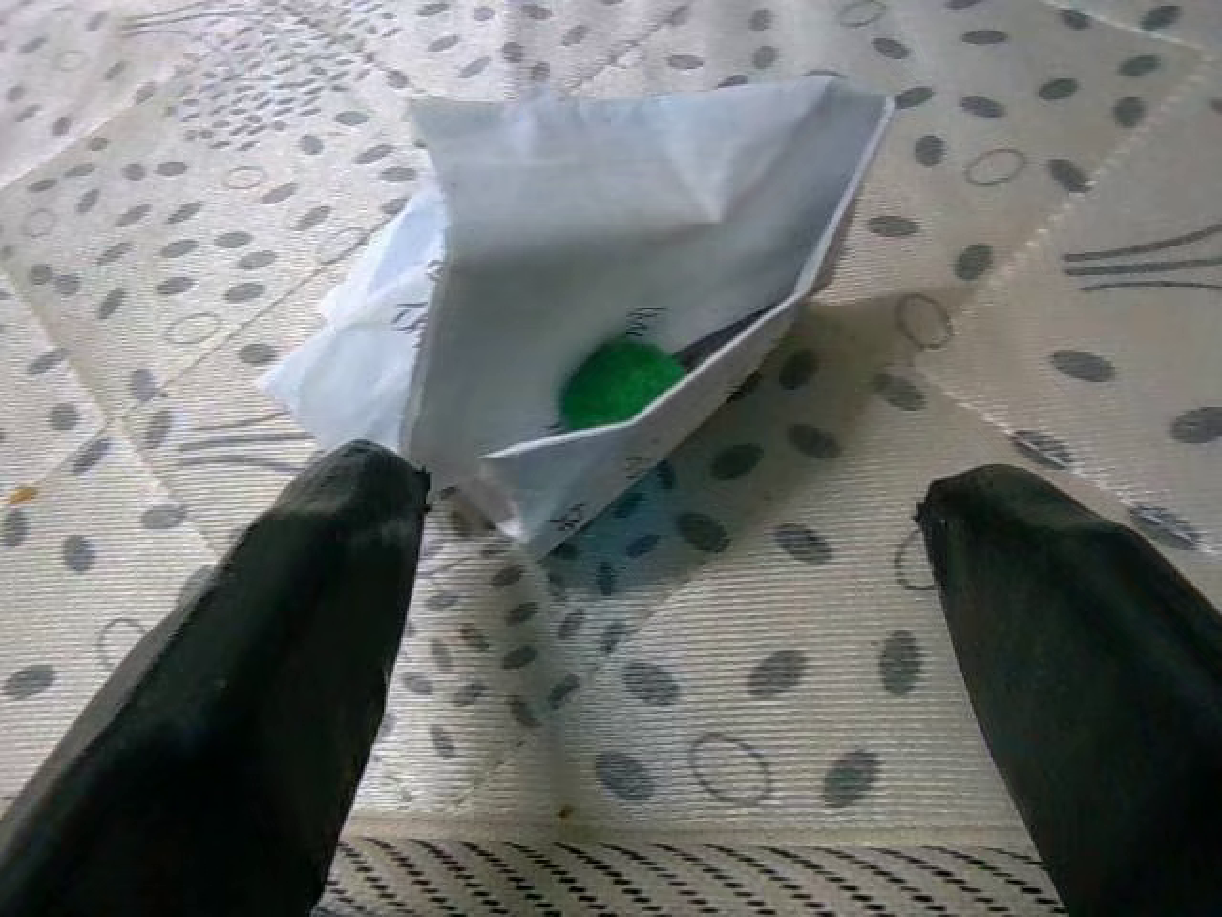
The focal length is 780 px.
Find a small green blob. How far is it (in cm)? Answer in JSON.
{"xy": [619, 379], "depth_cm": 11.7}
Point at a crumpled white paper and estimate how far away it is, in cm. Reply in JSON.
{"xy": [594, 289], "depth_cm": 11.1}
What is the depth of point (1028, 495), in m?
0.086
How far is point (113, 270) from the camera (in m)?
0.161
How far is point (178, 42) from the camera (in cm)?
20.4
